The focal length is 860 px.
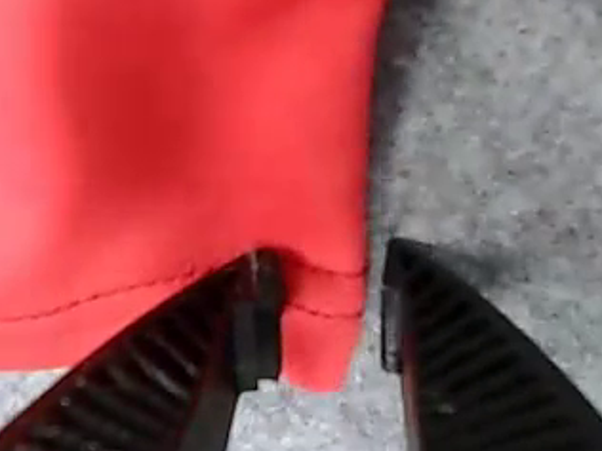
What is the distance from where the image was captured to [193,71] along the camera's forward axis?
98 millimetres

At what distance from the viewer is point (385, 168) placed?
10.9cm

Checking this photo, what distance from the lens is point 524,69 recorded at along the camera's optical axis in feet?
0.333

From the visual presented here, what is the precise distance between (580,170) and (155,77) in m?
0.052

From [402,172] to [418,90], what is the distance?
11 mm

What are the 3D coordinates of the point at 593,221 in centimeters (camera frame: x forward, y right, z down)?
(10.8, 3.6, -0.1)

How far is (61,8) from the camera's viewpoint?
9.0cm

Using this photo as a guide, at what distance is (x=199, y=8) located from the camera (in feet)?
0.304

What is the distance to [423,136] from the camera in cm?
10.7

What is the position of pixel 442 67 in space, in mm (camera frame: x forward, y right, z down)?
(103, 17, -19)

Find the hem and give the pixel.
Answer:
(319,349)

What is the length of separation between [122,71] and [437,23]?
3.7cm

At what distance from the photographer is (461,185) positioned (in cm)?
10.9

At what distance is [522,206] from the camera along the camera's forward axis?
10.9 centimetres
